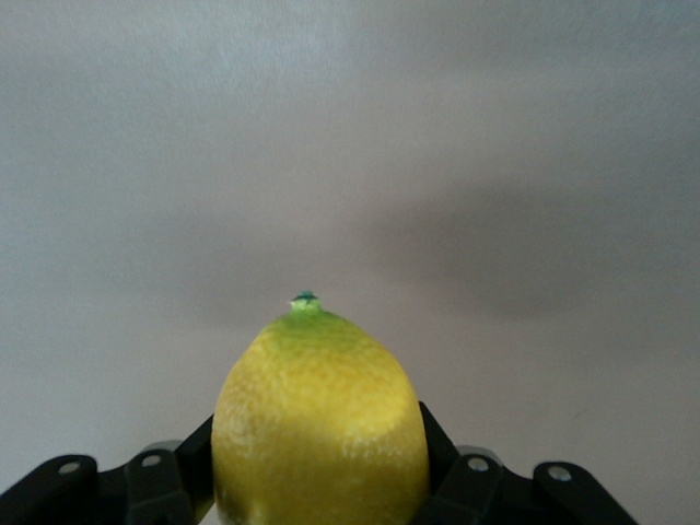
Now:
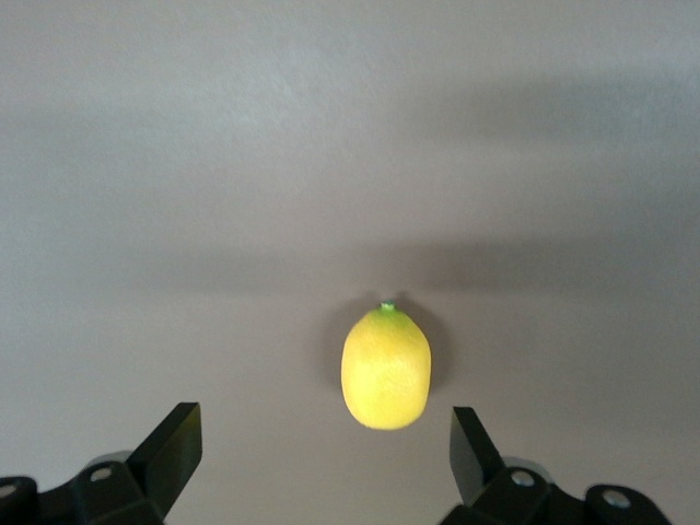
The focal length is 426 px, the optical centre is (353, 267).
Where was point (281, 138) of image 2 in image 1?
[82, 40]
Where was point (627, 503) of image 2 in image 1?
on the gripper
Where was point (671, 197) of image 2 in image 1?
[575, 79]
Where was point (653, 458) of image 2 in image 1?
[577, 393]
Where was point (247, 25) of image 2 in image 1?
out of view
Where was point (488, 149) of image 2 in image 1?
[337, 32]
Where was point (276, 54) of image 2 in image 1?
out of view
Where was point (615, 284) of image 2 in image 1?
[517, 199]
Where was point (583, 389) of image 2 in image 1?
[494, 325]
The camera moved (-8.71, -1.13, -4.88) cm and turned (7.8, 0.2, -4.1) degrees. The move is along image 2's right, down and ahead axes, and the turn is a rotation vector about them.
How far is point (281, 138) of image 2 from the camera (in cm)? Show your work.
In image 1: (82, 40)
Lens distortion: small
Corrected for the turn = (82, 40) rotated by (-7.8, -0.2, 4.1) degrees = (111, 92)
Shift in x = 111 - 281 = -170 px
Pixels from centre = 111 - 353 = -242 px
Depth = (focal length * move right - pixels from centre * move ahead) / shift = (426 * (-8.71) - (-242) * (-4.88)) / (-170) = (-3710.46 - 1180.96) / (-170) = -4891.42 / (-170) = 28.8 cm
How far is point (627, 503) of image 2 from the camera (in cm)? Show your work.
In image 1: it moves with the camera, so can't triangulate
Depth: about 9.4 cm
